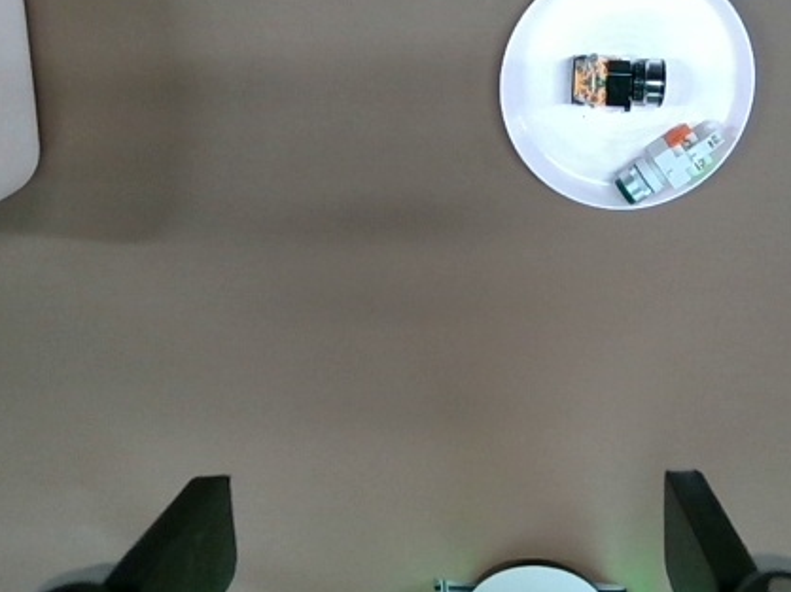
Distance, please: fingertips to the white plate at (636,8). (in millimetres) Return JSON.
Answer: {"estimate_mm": 433}
